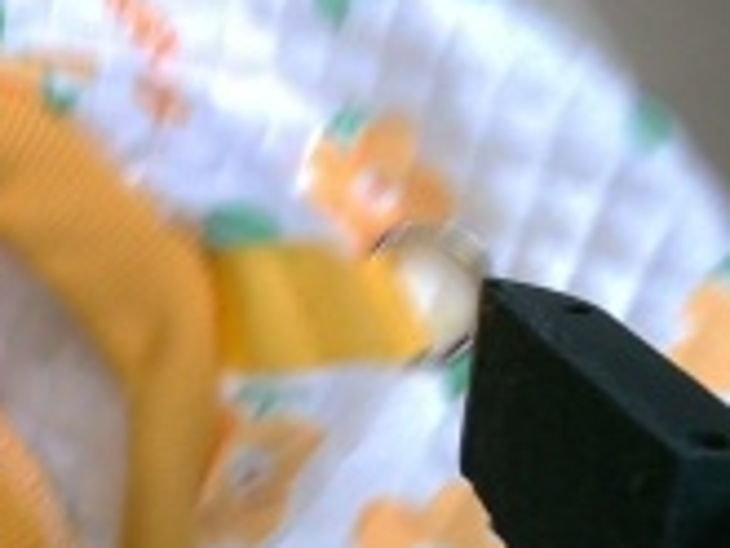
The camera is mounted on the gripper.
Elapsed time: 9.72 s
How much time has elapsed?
9.72 seconds
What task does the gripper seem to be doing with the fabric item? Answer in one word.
Grasping
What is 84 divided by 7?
It is 12
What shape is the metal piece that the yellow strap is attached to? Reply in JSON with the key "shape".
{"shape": "ring"}
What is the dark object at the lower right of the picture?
It is a black gripper finger.
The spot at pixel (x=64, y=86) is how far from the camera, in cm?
From the viewpoint of this photo, the spot at pixel (x=64, y=86) is 14.0 centimeters away.
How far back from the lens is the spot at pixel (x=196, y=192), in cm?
From the lens, the spot at pixel (x=196, y=192) is about 14.6 centimeters away.
